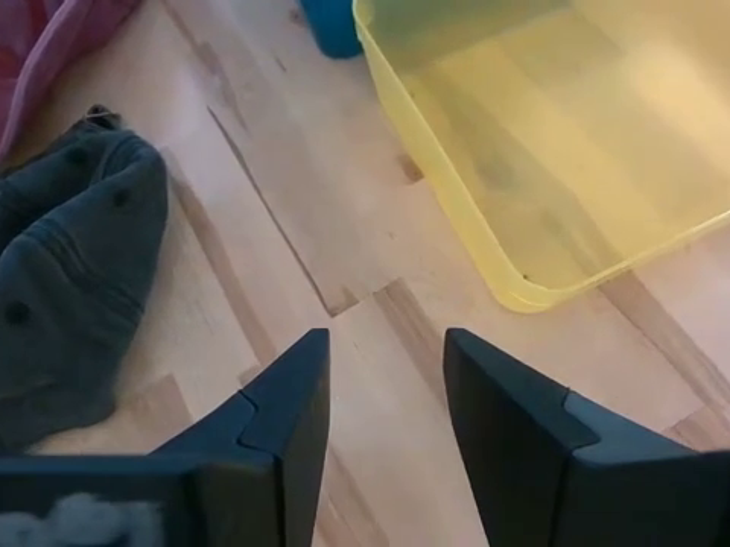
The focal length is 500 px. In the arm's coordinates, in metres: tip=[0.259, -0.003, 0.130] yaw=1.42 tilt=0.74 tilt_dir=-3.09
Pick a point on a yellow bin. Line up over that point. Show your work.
Yellow bin: at (607, 120)
Going straight down, the gripper lands at: (426, 416)
Gap right in the image ≈ 0.111 m
Gap up in the image ≈ 0.162 m
Image right, in the arm's axes = (cos(yaw), sin(yaw)) = (cos(1.42), sin(1.42)) = (0.150, 0.989)
Image up, in the arm's axes = (-sin(yaw), cos(yaw)) = (-0.989, 0.150)
Move = gap right × image right + gap up × image up = 0.111 × (0.150, 0.989) + 0.162 × (-0.989, 0.150) = (-0.144, 0.134) m
Goal = tip + move = (0.259, -0.003) + (-0.144, 0.134) = (0.115, 0.131) m
Distance to move = √((-0.144)² + 0.134²) = 0.197 m
Lined up to begin with (within 0.02 m)? 0.197 ≥ 0.02, so no
